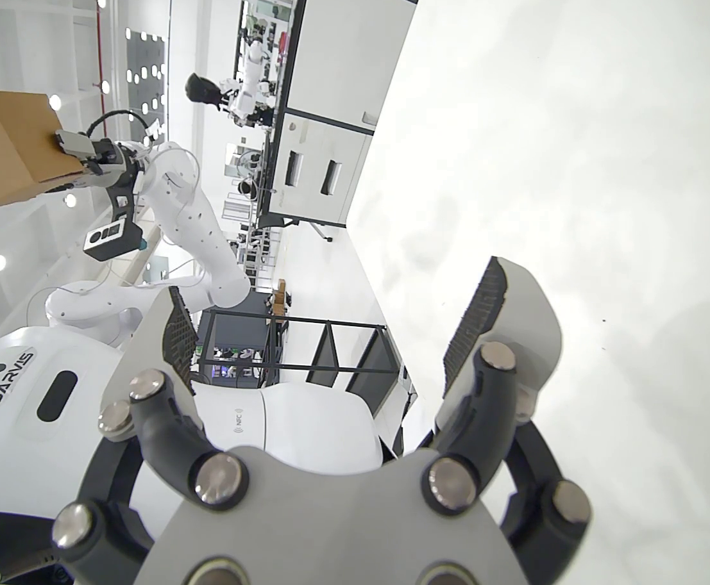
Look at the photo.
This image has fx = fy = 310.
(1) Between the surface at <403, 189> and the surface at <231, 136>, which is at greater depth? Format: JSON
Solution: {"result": "surface at <231, 136>"}
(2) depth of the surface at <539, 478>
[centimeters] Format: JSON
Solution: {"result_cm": 7.6}
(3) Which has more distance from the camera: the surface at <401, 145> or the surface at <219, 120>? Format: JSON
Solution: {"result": "surface at <219, 120>"}
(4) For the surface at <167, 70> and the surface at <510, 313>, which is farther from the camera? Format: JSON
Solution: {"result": "surface at <167, 70>"}
